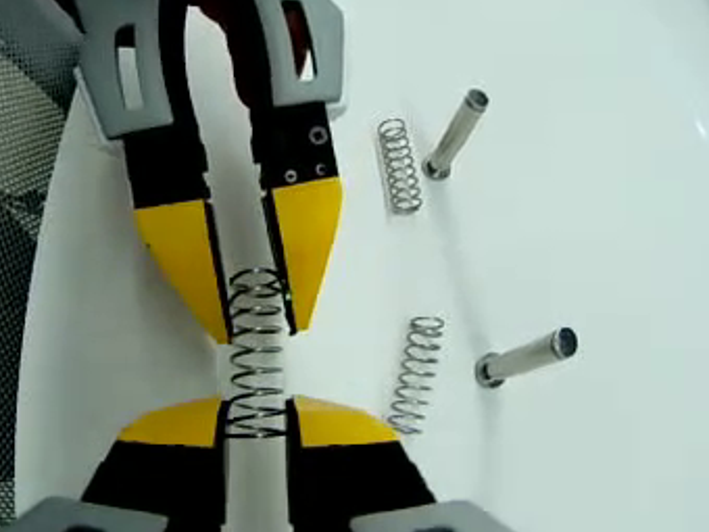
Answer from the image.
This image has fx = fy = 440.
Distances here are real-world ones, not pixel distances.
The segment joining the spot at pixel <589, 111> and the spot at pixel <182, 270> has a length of 12.5 inches.
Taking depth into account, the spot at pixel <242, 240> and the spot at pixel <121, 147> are 3.5 inches apart.
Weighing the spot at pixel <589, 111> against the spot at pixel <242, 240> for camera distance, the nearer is the spot at pixel <242, 240>.
